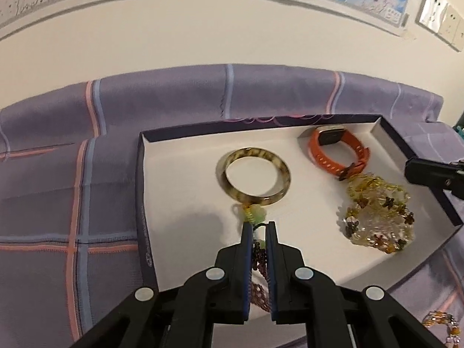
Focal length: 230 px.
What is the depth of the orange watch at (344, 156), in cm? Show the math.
Actual size ≈ 6.5 cm
Endpoints: (313, 131), (362, 171)
Size in the image = sqrt((362 - 313)^2 + (171 - 131)^2) = 63 px
Depth = focal length * actual size / size in the image = 230 * 6.5 / 63 = 23.7 cm
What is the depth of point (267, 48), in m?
0.27
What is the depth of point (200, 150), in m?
0.21
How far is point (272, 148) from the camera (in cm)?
23.2
